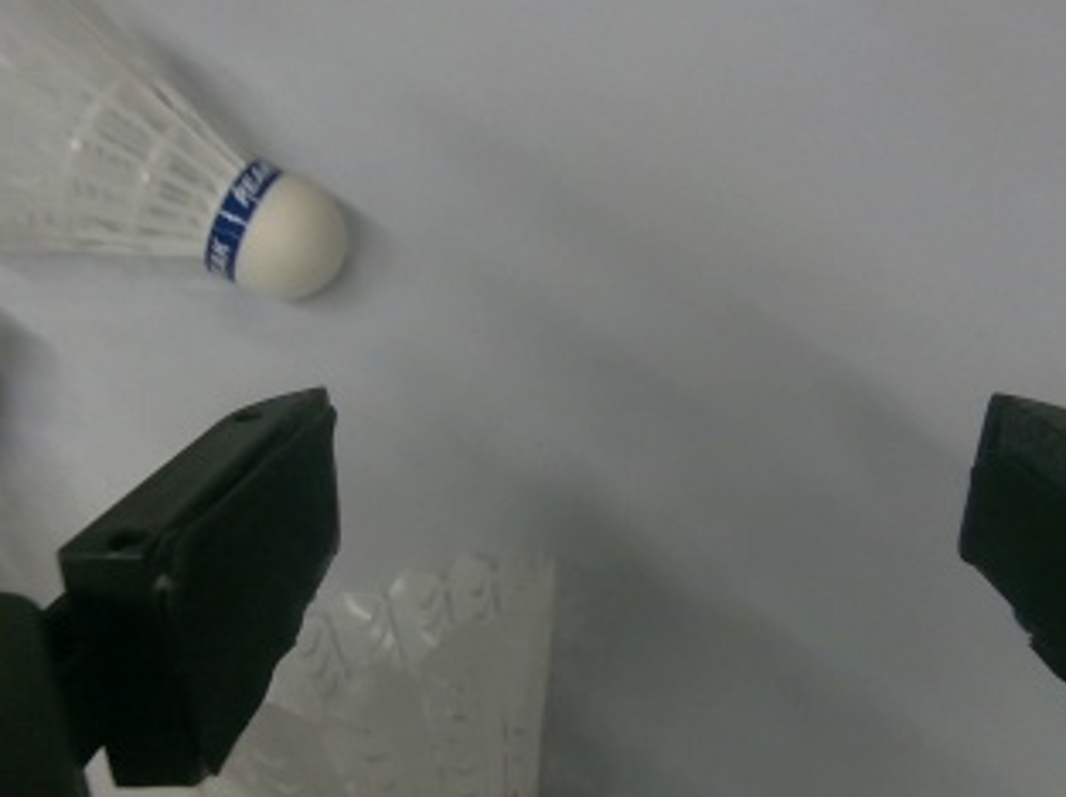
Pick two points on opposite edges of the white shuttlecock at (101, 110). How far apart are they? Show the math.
True size: about 4.2 cm
Opposite edges: (78, 249), (115, 27)
Size in the image = sqrt((115 - 78)^2 + (249 - 27)^2) = 225 px
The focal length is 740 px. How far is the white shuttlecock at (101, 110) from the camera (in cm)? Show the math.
Depth = focal length * true size / size in the image = 740 * 4.2 / 225 = 13.8 cm
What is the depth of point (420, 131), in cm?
18.1
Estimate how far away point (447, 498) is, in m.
0.15
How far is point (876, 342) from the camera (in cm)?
17.2
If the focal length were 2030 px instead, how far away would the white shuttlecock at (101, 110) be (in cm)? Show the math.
Depth = focal length * true size / size in the image = 2030 * 4.2 / 225 = 37.9 cm
